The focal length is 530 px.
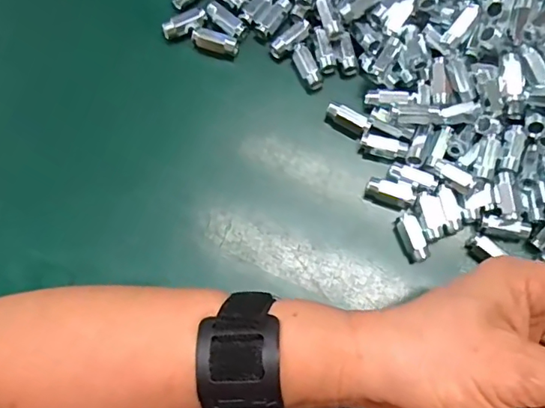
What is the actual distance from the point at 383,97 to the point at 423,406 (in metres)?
0.18

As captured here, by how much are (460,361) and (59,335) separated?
0.538 ft

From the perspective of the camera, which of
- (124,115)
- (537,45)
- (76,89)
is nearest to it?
(537,45)

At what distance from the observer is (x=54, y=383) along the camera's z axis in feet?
0.72

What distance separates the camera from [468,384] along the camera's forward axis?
7.71 inches

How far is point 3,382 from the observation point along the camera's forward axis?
0.22 m

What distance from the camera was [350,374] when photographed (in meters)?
0.21

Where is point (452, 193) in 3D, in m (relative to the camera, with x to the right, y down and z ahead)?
(0.102, -0.006, 0.299)

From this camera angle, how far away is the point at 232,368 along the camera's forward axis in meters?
0.21

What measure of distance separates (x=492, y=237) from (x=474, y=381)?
0.12 metres

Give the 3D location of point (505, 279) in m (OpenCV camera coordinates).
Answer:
(0.095, 0.031, 0.213)

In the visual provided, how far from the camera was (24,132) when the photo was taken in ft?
1.69

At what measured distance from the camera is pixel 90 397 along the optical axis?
222mm

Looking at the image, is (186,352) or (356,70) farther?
(356,70)

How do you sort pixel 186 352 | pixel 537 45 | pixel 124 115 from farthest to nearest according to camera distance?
pixel 124 115 → pixel 537 45 → pixel 186 352

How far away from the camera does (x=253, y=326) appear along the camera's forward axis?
0.728 feet

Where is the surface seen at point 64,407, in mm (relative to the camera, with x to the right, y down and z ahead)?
(-88, 86, 221)

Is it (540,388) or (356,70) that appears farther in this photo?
(356,70)

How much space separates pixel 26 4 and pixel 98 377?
0.39 metres

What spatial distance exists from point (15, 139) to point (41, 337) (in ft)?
1.12

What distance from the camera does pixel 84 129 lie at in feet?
1.96

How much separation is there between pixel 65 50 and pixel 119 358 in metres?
0.41
